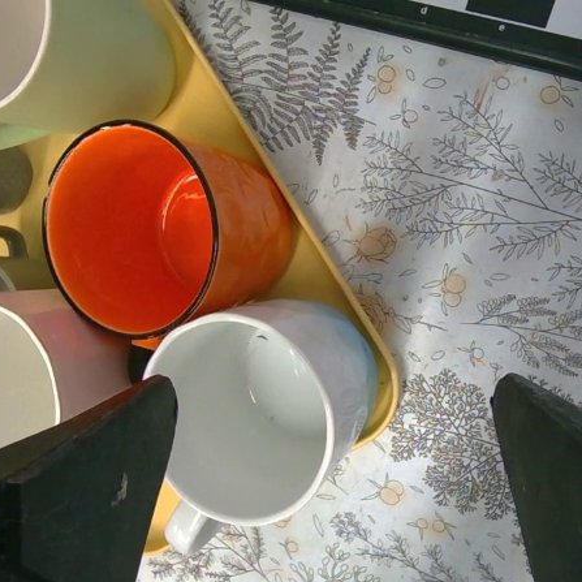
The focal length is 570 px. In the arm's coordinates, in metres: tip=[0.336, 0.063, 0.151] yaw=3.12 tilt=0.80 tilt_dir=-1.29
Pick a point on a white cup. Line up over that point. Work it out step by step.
White cup: pixel (16, 365)
Spot straight below the gripper: (423, 321)
Offset right in the image ≈ -0.169 m
Offset up in the image ≈ -0.014 m
Image right, in the arm's axes = (cos(yaw), sin(yaw)) = (cos(3.12), sin(3.12)) = (-1.000, 0.022)
Image up, in the arm's axes = (-sin(yaw), cos(yaw)) = (-0.022, -1.000)
Move = offset right · image right + offset up · image up = -0.169 · (-1.000, 0.022) + (-0.014) · (-0.022, -1.000) = (0.169, 0.010) m
Target = tip + move = (0.336, 0.063) + (0.169, 0.010) = (0.505, 0.073) m
Distance to move = √(0.169² + 0.010²) = 0.169 m
Already lined up (within 0.02 m)? 0.169 ≥ 0.02, so no
